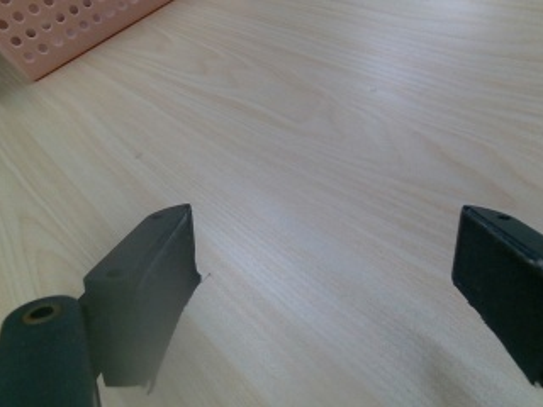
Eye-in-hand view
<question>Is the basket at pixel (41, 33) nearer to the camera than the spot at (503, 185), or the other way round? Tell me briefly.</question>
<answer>The spot at (503, 185).</answer>
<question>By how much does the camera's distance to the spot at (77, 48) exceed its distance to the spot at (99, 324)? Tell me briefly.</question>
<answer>31.7 centimetres more distance.</answer>
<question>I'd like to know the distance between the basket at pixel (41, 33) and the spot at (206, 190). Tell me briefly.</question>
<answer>27.5 centimetres or so.</answer>
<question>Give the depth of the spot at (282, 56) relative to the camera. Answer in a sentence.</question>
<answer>The spot at (282, 56) sits about 28.9 centimetres away.</answer>
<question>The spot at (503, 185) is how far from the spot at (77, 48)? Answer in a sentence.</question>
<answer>It's about 40.5 centimetres.</answer>
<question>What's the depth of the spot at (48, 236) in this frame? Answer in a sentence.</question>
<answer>It's roughly 23.0 centimetres from the lens.</answer>
